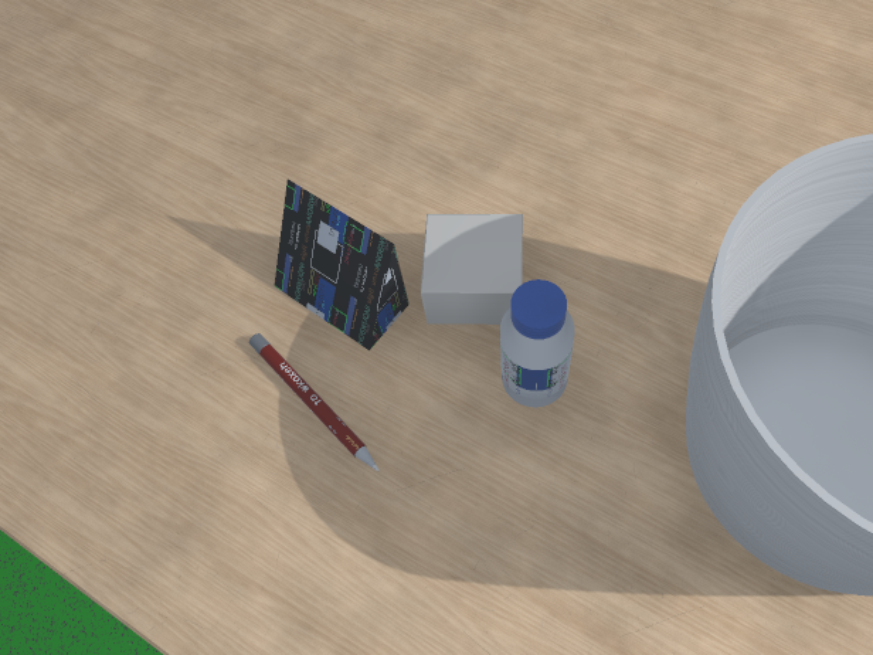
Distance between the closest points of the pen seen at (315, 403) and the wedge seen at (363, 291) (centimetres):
3.5
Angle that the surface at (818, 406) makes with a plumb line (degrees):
90
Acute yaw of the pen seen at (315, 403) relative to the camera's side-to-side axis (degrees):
47
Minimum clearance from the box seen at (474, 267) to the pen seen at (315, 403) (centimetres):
8.6
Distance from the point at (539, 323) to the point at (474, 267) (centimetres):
9.5
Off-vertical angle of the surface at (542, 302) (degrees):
90
